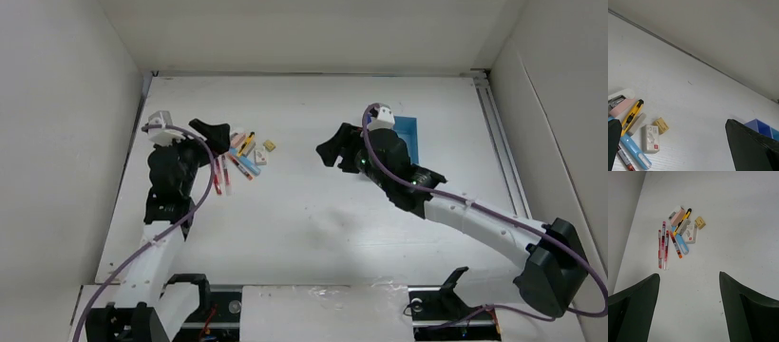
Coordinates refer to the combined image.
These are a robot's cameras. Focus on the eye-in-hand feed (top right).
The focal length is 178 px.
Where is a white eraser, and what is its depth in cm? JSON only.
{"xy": [652, 138], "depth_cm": 36.6}
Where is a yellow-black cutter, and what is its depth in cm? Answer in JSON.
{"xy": [632, 115], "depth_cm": 36.8}
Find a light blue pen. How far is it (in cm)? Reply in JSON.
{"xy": [635, 152], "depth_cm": 33.8}
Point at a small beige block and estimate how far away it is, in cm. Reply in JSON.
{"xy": [661, 125], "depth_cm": 39.9}
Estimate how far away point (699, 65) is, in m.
0.625
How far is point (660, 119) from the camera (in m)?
0.403
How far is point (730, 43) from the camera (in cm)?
60.1
